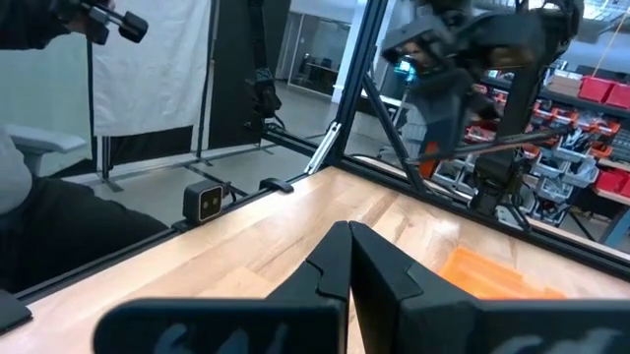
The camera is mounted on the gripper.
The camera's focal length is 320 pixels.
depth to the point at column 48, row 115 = 166.2 cm
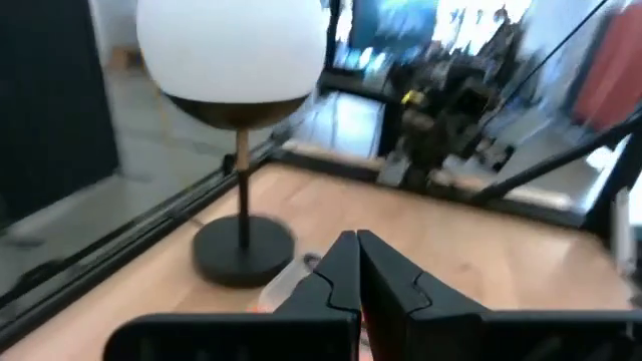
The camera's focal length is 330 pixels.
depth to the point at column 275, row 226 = 53.4 cm
